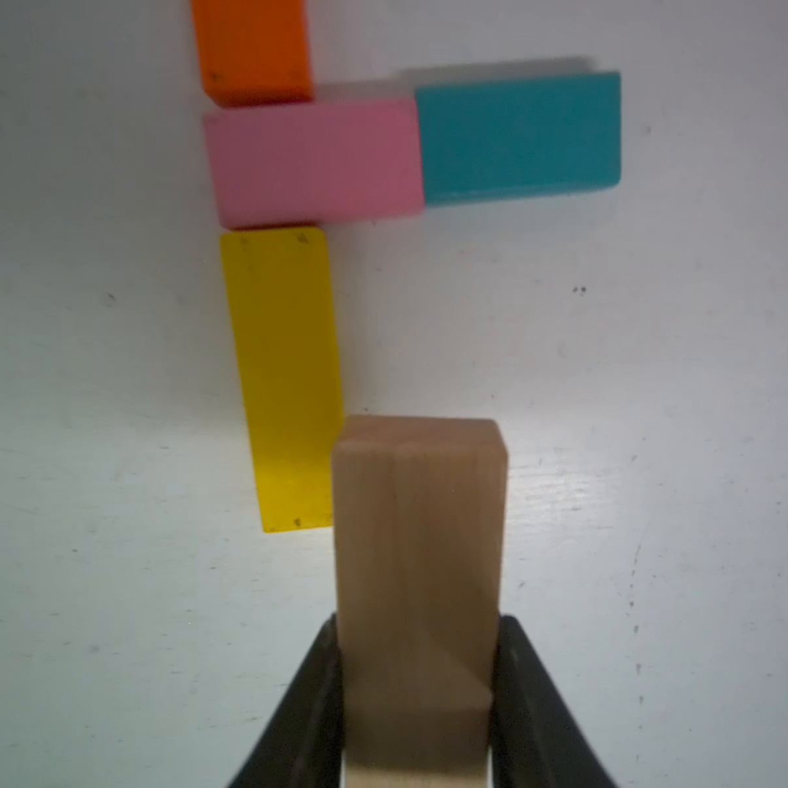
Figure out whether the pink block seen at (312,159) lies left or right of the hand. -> Left
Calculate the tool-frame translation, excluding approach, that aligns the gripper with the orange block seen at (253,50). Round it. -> Left: 5 centimetres, up: 11 centimetres
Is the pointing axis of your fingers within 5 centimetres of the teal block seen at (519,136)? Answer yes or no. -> No
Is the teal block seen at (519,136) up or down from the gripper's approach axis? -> Up
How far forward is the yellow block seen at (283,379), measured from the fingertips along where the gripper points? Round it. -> 6 centimetres
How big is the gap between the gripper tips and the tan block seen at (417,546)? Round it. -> 3 centimetres
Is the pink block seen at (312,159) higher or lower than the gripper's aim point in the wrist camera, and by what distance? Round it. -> Up: 9 centimetres
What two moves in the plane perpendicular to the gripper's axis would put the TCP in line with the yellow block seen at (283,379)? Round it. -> Left: 4 centimetres, up: 3 centimetres
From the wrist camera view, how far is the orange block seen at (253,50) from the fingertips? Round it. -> 15 centimetres
